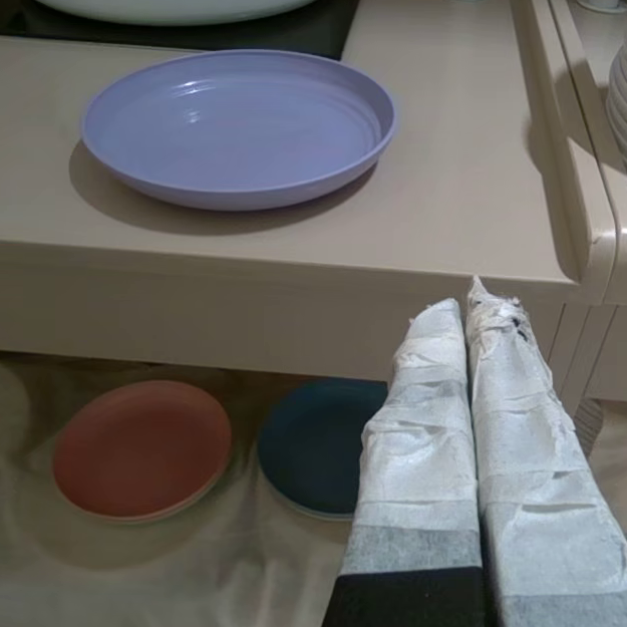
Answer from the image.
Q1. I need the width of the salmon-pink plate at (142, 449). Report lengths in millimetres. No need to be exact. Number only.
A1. 192

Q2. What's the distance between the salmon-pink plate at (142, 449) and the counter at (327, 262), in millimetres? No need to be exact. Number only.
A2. 511

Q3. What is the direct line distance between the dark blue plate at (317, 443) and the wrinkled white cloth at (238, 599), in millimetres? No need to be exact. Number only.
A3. 184

